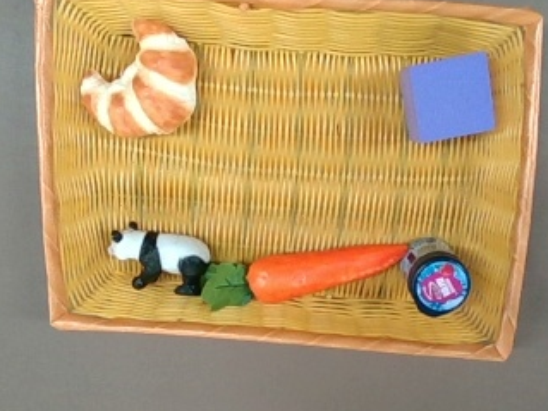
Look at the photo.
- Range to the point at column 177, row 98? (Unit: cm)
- 55.5 cm.
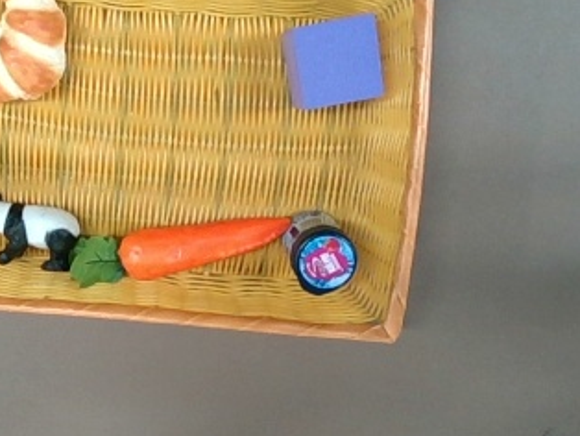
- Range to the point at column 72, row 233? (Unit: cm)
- 56.8 cm.
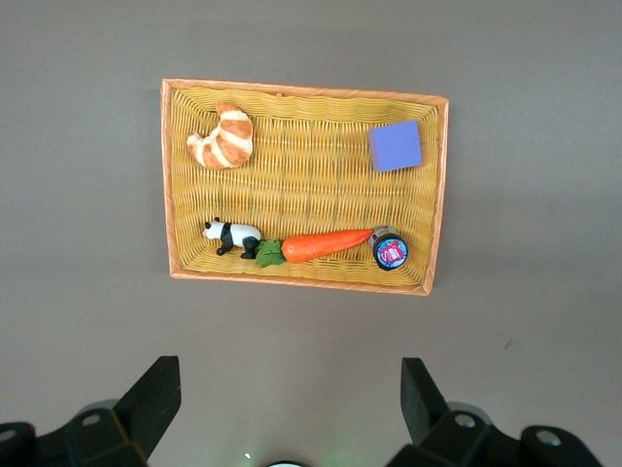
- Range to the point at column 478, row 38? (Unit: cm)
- 55.0 cm.
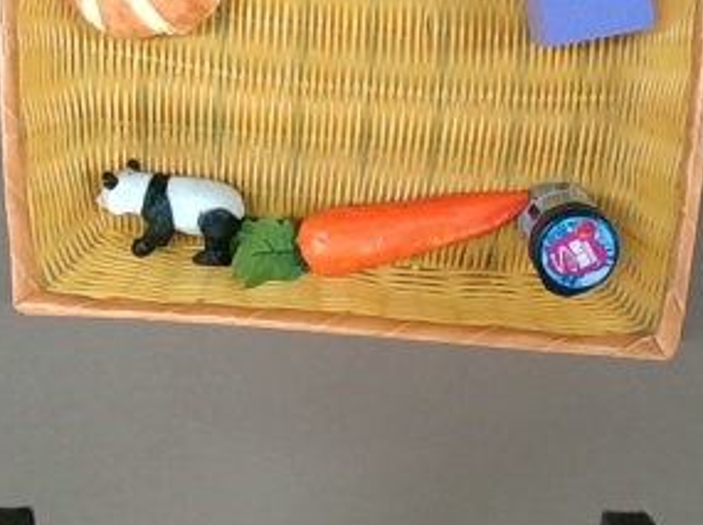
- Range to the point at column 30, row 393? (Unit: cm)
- 65.0 cm.
